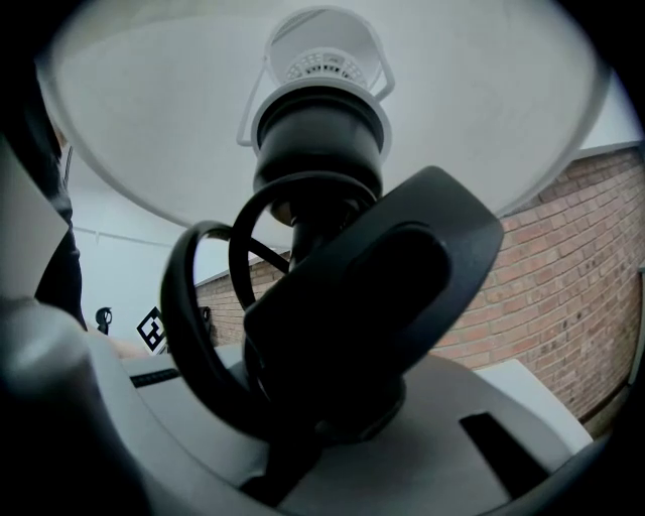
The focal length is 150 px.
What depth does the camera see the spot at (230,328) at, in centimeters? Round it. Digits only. 122
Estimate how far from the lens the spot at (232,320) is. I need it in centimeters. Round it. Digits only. 120
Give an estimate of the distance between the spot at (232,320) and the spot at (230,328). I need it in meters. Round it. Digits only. 0.10
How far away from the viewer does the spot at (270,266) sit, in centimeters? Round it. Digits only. 99
